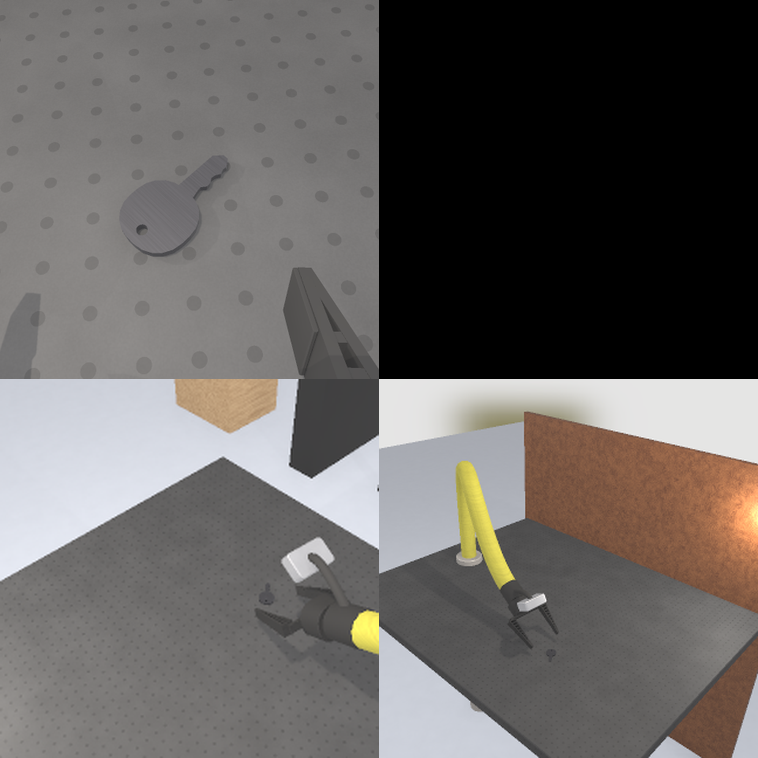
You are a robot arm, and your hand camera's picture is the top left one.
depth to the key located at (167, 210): 13.2 cm
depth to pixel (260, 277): 12.4 cm
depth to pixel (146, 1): 19.3 cm
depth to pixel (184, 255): 12.8 cm
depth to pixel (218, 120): 15.5 cm
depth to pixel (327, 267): 12.5 cm
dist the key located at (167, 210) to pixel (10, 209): 5.8 cm
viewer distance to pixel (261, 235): 13.1 cm
